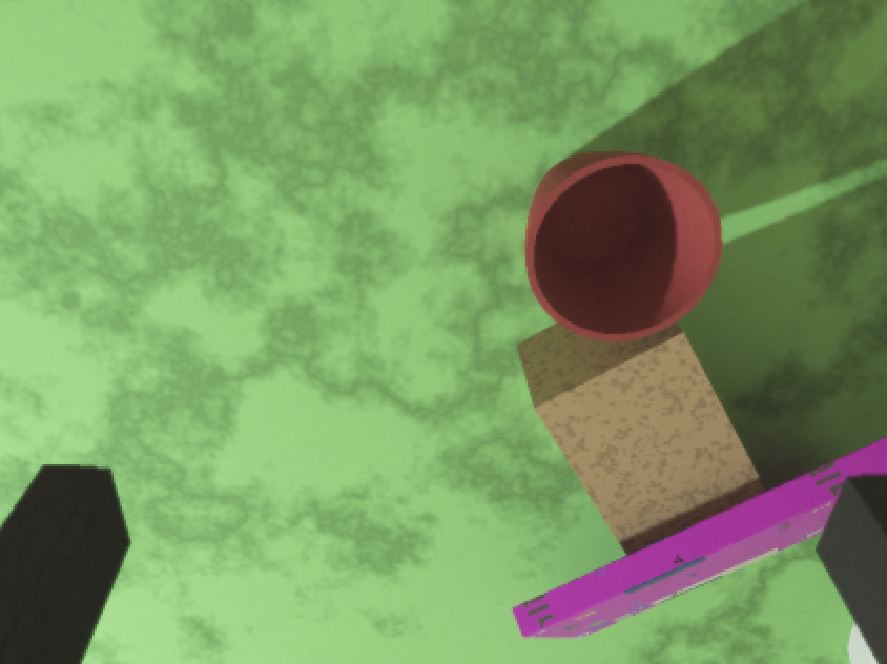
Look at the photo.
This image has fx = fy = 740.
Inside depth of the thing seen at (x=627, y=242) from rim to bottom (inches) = 2.0
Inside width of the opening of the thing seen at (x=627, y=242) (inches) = 2.4
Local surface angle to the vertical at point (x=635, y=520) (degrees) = 90
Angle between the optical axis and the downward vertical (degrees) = 26
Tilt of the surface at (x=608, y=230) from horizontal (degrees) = 0
